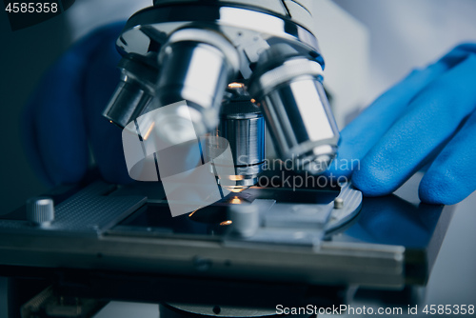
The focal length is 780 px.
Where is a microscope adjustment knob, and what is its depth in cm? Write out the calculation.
Location: (40, 210)
Edges: (34, 197), (46, 226)
Apparent span = √((46 - 34)² + (226 - 197)²) = 31 px
Physical span ≈ 1.0 cm
Distance = focal length × physical span / apparent span = 780 × 1.0 / 31 = 25.2 cm
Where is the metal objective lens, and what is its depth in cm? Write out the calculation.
Location: (296, 109)
Edges: (272, 47), (320, 172)
Apparent span = √((320 - 272)² + (172 - 47)²) = 134 px
Physical span ≈ 4.2 cm
Distance = focal length × physical span / apparent span = 780 × 4.2 / 134 = 24.4 cm
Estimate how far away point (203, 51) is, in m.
0.235
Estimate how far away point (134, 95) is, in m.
0.264
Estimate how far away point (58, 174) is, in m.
0.345
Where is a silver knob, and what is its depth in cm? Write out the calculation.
Location: (244, 220)
Edges: (239, 205), (248, 236)
Apparent span = √((248 - 239)² + (236 - 205)²) = 32 px
Physical span ≈ 1.0 cm
Distance = focal length × physical span / apparent span = 780 × 1.0 / 32 = 24.4 cm
